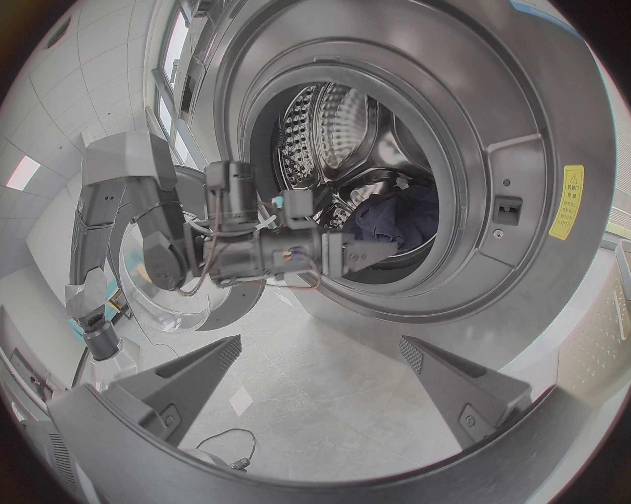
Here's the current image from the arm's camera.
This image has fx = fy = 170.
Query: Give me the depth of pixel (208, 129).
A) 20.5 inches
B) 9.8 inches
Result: B) 9.8 inches
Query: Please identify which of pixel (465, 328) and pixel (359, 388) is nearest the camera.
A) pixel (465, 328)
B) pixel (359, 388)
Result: A) pixel (465, 328)
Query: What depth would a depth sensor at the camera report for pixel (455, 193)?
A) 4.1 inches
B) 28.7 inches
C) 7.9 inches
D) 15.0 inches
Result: A) 4.1 inches
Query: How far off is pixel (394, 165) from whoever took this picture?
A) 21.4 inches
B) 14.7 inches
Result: B) 14.7 inches
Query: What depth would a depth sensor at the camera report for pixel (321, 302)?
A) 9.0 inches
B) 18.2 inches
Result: B) 18.2 inches
